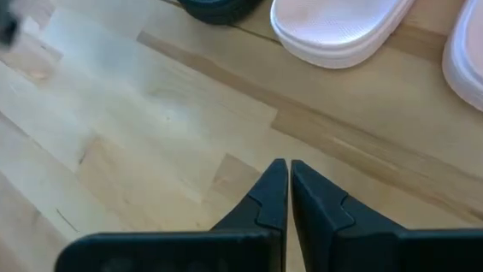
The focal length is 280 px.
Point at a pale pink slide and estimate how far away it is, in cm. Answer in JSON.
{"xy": [340, 8], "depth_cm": 16.9}
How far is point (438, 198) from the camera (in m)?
0.158
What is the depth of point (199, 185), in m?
0.207
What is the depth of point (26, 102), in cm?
28.7
